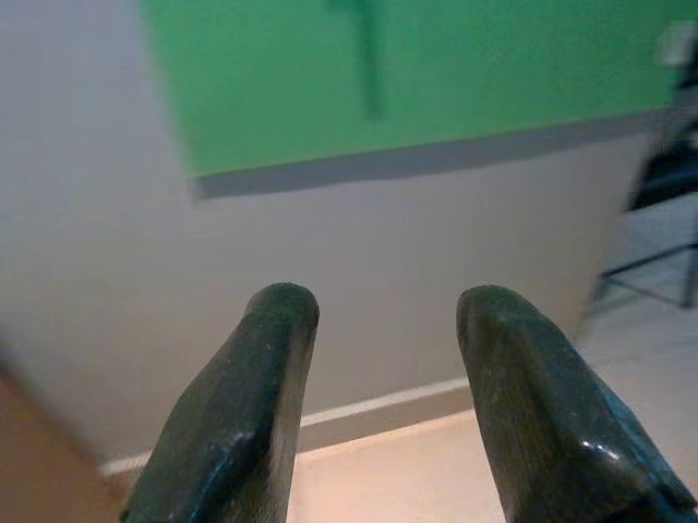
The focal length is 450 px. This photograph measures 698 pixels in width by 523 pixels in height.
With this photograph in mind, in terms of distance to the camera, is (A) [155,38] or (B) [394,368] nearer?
(A) [155,38]

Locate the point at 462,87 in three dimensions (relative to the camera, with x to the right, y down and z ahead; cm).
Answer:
(12.0, -19.4, 48.1)

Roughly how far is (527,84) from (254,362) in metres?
0.525

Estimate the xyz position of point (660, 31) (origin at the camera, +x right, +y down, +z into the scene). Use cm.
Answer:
(34.1, -26.0, 48.7)

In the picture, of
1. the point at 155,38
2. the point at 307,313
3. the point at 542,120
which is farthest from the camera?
the point at 542,120

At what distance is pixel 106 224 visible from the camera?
0.509 metres

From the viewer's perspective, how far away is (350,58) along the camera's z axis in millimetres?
438

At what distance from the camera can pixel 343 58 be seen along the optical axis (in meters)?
0.437

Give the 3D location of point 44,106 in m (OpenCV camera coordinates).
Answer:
(-0.293, -0.152, 0.419)

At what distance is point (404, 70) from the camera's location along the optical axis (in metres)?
0.456

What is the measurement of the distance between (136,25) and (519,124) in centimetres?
41.4

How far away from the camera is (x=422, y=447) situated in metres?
0.856

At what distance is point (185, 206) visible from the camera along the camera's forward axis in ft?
1.680

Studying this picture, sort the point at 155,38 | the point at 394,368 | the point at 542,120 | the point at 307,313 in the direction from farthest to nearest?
1. the point at 394,368
2. the point at 542,120
3. the point at 155,38
4. the point at 307,313

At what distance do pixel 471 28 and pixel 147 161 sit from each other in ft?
1.188

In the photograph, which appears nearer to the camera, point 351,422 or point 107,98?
point 107,98

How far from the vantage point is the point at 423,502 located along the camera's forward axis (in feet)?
2.577

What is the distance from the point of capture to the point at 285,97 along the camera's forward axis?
0.449 metres

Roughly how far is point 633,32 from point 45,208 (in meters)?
0.671

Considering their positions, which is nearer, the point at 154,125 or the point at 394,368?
the point at 154,125

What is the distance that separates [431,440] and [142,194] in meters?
0.683

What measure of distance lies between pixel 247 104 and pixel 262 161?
0.065 meters

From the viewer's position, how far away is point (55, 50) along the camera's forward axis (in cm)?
39.3
